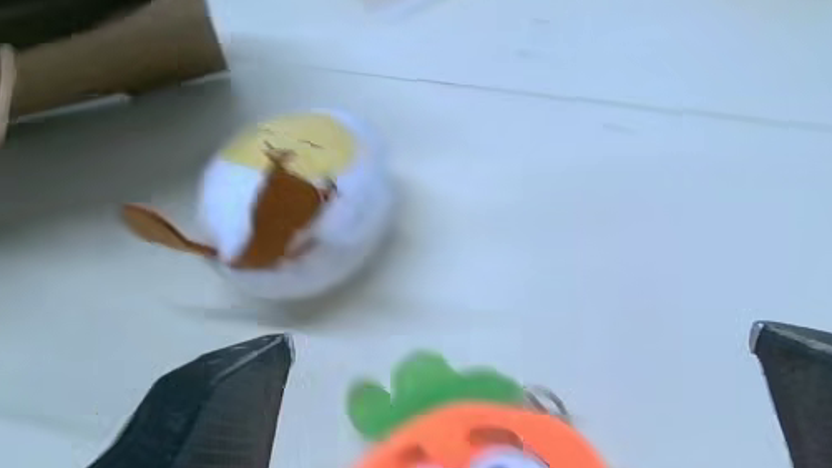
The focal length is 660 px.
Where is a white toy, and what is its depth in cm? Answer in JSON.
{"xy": [294, 206], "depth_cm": 19.7}
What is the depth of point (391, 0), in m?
0.394
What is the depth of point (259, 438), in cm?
8.8
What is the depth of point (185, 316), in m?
0.215
